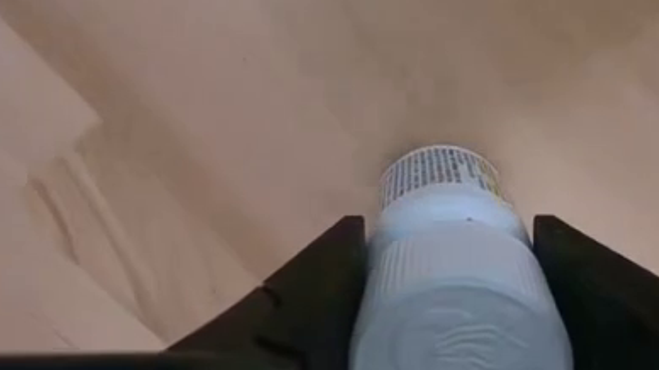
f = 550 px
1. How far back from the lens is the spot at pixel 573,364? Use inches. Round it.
3 inches
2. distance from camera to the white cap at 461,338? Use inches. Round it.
3 inches
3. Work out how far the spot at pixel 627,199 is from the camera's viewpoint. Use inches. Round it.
5 inches
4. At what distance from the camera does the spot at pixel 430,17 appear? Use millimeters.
128 millimeters
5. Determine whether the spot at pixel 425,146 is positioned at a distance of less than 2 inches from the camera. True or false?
false
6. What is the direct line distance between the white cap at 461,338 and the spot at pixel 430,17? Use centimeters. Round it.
8 centimeters
